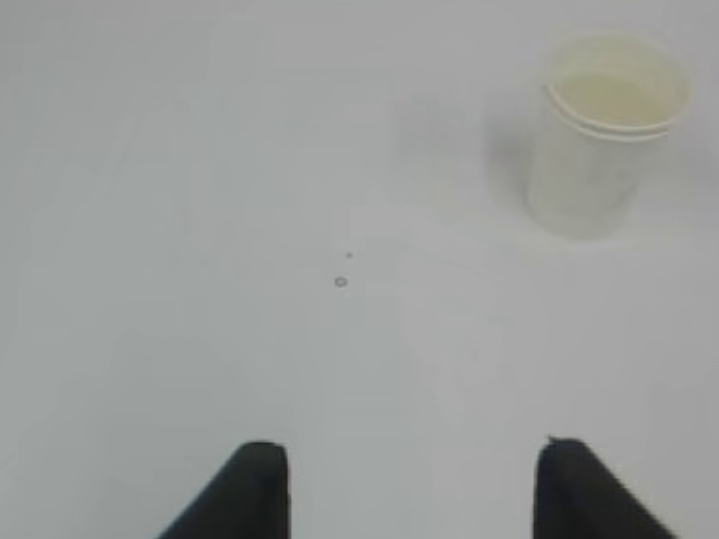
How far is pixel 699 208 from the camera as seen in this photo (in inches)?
19.48

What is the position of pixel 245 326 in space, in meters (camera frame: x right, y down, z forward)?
(-0.053, 0.026, 0.432)

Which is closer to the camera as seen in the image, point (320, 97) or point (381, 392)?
point (381, 392)

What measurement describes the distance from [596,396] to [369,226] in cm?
14.2

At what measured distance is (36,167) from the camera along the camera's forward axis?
48.9 cm

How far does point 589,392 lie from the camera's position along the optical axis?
1.371ft

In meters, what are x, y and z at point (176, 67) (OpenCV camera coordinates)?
(-0.106, -0.117, 0.545)

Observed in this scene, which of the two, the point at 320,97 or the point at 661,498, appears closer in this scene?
the point at 661,498

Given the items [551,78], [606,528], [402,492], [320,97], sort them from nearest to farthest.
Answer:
[606,528] < [402,492] < [551,78] < [320,97]

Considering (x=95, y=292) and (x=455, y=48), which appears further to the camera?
(x=455, y=48)

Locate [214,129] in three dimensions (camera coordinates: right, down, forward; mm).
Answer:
(-79, -77, 514)

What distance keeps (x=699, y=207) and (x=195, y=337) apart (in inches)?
10.79

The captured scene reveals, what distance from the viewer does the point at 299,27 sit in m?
0.575

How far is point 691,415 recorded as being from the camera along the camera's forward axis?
413 mm

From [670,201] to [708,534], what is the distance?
7.49 inches

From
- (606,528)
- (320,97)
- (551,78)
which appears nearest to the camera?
(606,528)

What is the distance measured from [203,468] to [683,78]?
279mm

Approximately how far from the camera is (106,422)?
0.398 metres

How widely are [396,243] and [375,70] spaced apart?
0.444 ft

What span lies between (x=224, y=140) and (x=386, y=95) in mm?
99

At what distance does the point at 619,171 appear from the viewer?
43.2 cm

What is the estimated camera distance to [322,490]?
1.253ft

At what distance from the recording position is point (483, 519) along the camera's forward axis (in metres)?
0.377
